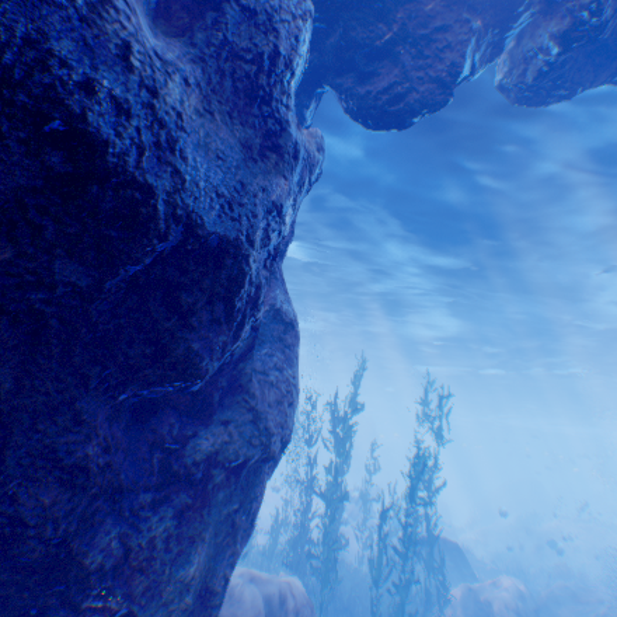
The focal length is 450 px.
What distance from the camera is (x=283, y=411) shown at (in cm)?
592

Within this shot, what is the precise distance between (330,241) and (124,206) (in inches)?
597

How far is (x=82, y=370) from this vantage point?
350 centimetres

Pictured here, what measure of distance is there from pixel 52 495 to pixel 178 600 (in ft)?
5.37

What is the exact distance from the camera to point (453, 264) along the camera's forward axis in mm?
18231

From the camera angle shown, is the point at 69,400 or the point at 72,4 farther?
the point at 69,400

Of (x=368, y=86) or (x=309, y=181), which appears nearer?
(x=309, y=181)

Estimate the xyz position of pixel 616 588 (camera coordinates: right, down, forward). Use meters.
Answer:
(15.19, 13.54, 24.04)

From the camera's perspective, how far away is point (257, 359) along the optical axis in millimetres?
5810

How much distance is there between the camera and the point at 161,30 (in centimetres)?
367

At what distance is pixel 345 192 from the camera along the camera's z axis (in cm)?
1421

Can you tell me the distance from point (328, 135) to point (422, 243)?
6815 millimetres

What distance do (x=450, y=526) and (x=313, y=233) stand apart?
26.2 metres

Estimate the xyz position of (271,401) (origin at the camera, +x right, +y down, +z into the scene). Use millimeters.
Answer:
(-453, 1096, 5681)

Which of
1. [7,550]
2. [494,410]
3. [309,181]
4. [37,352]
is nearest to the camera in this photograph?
[37,352]

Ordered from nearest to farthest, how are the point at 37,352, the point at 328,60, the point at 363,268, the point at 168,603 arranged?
1. the point at 37,352
2. the point at 168,603
3. the point at 328,60
4. the point at 363,268

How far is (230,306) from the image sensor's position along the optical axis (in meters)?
4.13

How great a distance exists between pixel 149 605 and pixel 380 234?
14181 mm

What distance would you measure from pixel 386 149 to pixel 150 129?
390 inches

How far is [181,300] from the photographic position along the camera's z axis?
12.1ft

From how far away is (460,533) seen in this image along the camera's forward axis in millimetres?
38725

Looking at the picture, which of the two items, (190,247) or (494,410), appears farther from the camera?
(494,410)

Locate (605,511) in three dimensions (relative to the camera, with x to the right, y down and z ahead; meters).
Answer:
(34.78, 23.22, 55.98)
